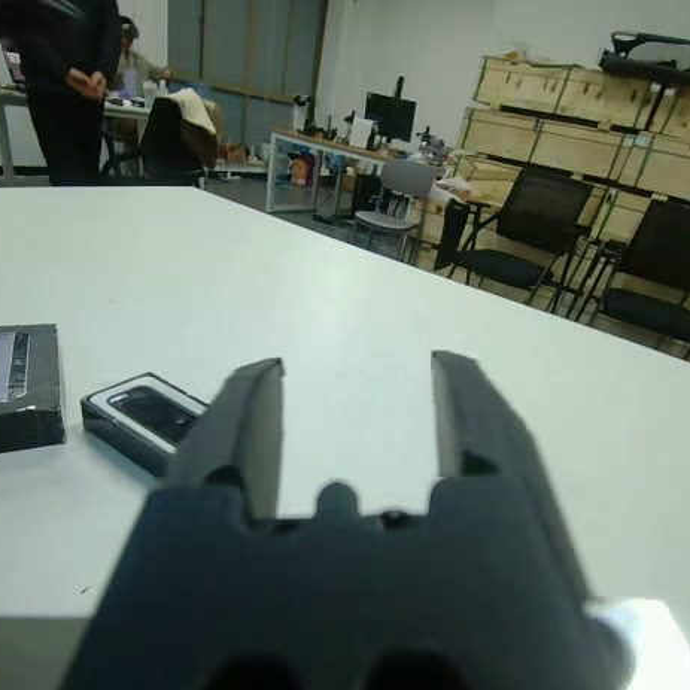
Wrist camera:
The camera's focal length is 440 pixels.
The estimate for the length of the monitor @ [392, 112] is forty-five centimetres.
The monitor @ [392, 112] has a depth from the camera of three hundred seventy-nine centimetres.
